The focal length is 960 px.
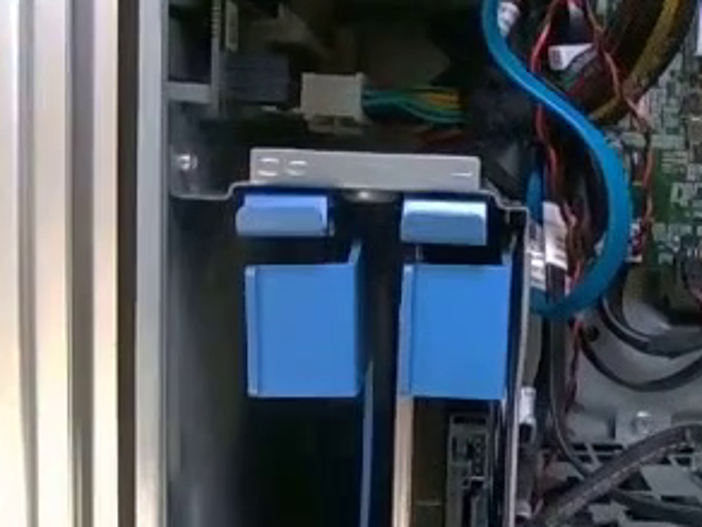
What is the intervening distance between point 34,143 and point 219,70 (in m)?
0.17

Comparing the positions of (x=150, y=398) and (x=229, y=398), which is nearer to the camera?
(x=150, y=398)

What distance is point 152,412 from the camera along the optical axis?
181mm

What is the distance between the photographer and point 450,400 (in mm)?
190

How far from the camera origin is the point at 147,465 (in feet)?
0.59

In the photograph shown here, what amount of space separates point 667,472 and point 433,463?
0.12 meters

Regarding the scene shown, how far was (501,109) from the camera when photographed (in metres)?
0.26

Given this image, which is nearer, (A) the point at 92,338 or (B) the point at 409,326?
(B) the point at 409,326

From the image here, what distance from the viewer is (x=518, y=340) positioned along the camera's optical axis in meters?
0.19

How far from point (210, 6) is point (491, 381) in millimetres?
97

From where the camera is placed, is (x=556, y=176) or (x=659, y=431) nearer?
(x=556, y=176)

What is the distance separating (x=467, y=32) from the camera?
305mm

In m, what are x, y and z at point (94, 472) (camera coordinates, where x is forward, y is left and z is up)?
(0.352, 0.091, -0.075)

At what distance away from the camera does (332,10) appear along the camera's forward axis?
0.911 ft

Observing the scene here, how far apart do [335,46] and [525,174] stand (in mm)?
68

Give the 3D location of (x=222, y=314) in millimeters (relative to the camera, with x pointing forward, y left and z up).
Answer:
(223, 29, -12)

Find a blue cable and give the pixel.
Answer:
(496, 10)

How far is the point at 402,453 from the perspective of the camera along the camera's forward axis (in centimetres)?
19.3
